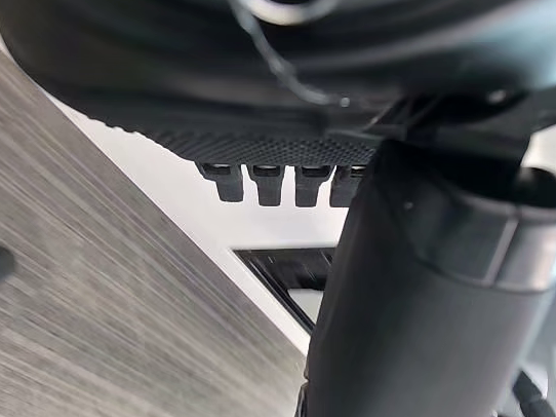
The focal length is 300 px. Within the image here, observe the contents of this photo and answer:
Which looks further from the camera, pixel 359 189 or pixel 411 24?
pixel 359 189

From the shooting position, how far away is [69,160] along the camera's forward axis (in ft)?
1.953

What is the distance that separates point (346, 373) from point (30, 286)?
0.653m

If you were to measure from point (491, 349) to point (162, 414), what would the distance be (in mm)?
836

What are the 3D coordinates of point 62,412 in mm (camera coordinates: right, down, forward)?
(-393, 371, 541)

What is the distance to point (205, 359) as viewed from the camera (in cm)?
77.9

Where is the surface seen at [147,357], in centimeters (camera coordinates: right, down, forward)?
(-28.9, 33.0, 66.5)

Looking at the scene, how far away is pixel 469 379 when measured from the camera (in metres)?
0.047

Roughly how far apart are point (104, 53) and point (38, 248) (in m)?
0.640

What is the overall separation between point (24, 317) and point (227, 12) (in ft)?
2.204

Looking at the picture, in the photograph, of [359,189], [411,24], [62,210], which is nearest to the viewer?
[411,24]

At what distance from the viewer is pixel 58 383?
1.780 feet

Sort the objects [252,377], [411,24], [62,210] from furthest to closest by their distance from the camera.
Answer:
[252,377], [62,210], [411,24]

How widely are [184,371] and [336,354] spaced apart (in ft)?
2.636

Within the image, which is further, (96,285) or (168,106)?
(96,285)

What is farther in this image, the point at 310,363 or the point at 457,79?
the point at 310,363

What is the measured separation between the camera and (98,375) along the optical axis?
1.939ft

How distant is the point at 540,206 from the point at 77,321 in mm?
707

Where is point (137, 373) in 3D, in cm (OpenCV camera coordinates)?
(-30.2, 35.6, 64.7)

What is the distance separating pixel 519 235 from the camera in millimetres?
42

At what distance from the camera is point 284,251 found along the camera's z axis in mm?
625

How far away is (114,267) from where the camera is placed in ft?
2.074

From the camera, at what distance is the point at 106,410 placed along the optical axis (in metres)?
0.593
